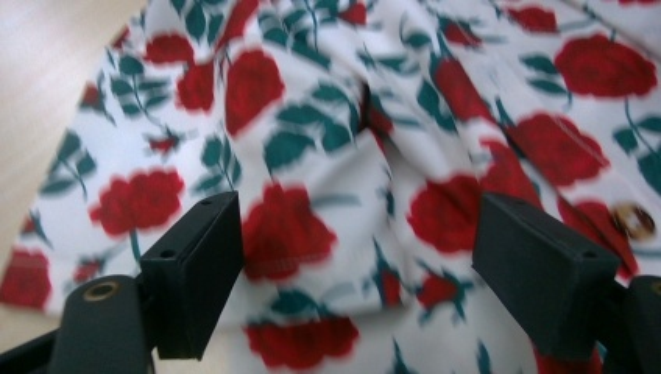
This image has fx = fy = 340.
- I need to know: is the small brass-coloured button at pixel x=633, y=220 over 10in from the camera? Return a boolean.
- false
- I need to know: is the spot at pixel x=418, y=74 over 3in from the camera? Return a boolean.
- true
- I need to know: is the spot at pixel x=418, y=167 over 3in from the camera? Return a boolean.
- true
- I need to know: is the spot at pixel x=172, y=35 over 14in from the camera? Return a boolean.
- false
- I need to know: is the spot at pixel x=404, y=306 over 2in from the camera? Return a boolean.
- true
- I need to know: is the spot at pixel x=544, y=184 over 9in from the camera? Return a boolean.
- false
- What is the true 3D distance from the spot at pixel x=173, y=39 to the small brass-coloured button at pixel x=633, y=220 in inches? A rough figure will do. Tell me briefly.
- They're about 8in apart.
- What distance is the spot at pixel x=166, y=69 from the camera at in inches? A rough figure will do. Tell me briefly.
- Approximately 7in.
